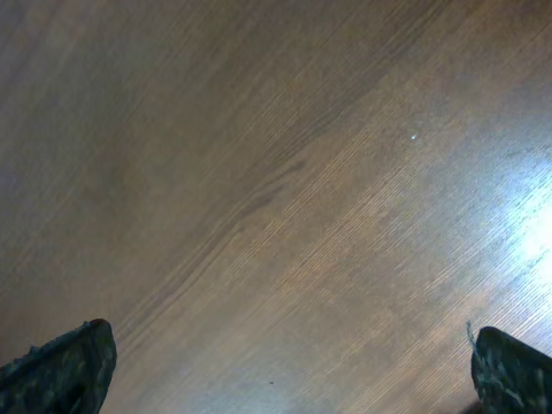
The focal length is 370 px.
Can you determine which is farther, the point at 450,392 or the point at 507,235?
the point at 450,392

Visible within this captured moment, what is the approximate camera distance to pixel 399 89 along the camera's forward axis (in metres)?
0.362

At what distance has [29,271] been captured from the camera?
1.558 feet

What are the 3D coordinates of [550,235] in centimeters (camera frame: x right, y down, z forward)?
(27.2, 2.8, 35.2)

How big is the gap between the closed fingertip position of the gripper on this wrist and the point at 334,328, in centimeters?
33.4

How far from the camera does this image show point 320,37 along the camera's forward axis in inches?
14.58

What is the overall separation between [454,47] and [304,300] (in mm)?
299

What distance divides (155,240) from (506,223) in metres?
0.376

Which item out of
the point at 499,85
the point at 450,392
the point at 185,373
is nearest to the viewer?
the point at 499,85

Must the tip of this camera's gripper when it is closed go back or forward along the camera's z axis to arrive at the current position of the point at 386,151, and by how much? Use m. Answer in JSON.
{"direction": "forward", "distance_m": 0.277}

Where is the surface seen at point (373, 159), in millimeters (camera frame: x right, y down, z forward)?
(100, -49, 376)

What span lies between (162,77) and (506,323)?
0.447 m

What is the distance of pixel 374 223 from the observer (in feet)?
1.260

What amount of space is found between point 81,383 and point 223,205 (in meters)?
0.333

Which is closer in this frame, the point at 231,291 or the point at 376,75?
the point at 376,75

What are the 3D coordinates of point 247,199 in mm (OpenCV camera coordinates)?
(-30, -8, 407)

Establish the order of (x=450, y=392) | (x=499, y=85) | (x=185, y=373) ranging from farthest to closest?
(x=185, y=373), (x=450, y=392), (x=499, y=85)

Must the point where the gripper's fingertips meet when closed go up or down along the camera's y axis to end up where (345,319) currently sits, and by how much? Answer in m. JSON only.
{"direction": "down", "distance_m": 0.088}

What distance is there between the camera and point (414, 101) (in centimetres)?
36.0

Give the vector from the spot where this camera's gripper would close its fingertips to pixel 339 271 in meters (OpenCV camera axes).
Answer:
(0.064, 0.035, 0.303)

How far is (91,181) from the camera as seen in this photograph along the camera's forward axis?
441 millimetres

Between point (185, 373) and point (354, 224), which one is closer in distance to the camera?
point (354, 224)

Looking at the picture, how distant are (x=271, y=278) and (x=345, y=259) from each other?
84mm

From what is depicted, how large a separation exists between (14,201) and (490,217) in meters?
0.541

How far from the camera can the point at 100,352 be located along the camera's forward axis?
9.1 cm

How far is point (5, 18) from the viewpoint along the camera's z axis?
1.430 feet

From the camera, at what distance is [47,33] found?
16.85 inches
